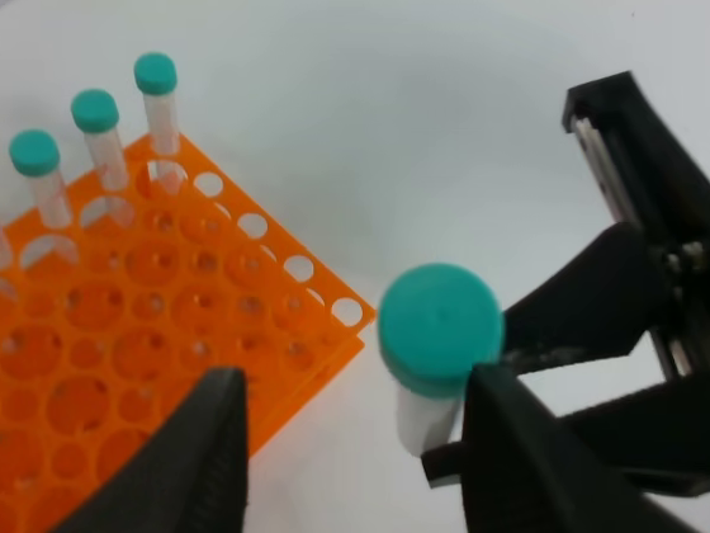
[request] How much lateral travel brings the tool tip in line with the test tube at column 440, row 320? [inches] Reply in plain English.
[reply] 0.5 inches right, roughly.
